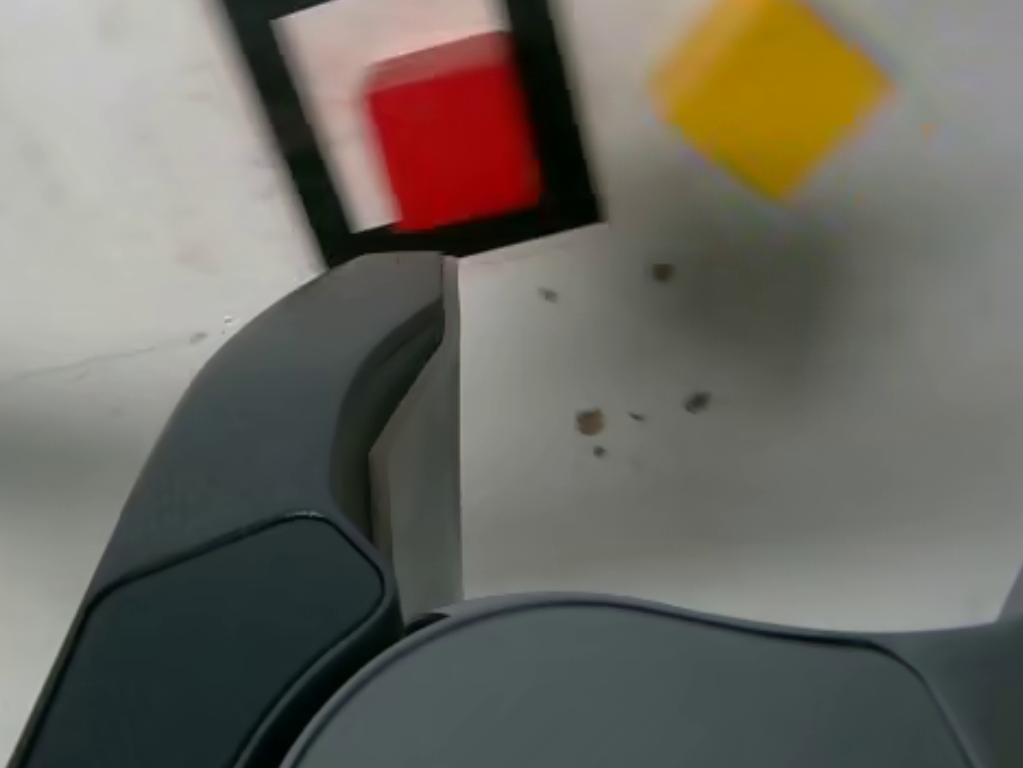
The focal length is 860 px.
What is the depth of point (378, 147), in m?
0.23
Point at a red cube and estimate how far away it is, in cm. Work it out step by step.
Position in the image: (452, 136)
Opposite edges: (429, 48), (472, 220)
Span in pixels = √((472 - 429)² + (220 - 48)²) = 177 px
True span ≈ 5.0 cm
Depth = focal length × true span / span in pixels = 860 × 5.0 / 177 = 24.3 cm
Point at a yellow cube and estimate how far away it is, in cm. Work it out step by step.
Position in the image: (768, 79)
Opposite edges: (681, 14), (836, 148)
Span in pixels = √((836 - 681)² + (148 - 14)²) = 205 px
True span ≈ 5.9 cm
Depth = focal length × true span / span in pixels = 860 × 5.9 / 205 = 24.8 cm
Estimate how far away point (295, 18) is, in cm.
25.0
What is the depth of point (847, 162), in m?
0.26
